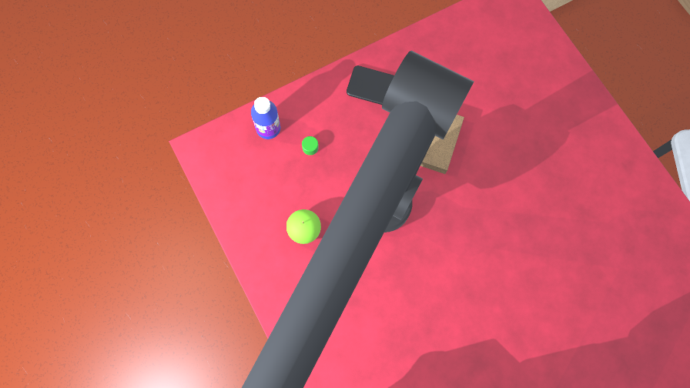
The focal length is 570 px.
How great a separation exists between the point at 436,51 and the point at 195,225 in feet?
3.880

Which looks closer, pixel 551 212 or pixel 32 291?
pixel 551 212

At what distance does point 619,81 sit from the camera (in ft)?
7.449

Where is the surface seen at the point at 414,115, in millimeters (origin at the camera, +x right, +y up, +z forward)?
(88, 99, 713)

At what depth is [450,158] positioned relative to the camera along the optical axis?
45.50 inches

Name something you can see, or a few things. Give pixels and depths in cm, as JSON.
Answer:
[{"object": "cylinder", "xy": [309, 145], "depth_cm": 115.8}, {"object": "bottle", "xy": [266, 118], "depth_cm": 109.9}]

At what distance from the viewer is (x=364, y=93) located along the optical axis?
1211 millimetres

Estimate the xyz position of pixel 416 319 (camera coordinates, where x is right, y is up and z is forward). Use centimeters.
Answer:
(13.7, -24.3, 109.0)

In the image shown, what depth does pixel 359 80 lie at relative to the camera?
122.0 centimetres

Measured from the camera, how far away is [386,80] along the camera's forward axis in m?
1.221

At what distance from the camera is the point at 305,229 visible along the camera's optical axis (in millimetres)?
1072

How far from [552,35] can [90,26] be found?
1.827m

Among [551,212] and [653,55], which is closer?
[551,212]

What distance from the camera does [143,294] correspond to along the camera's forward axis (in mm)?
1988

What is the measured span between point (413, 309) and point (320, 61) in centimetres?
140.7

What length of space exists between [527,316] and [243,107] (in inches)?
28.20

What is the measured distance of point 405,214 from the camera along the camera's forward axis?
3.647ft

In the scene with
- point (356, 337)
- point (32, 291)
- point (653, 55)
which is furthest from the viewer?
point (653, 55)
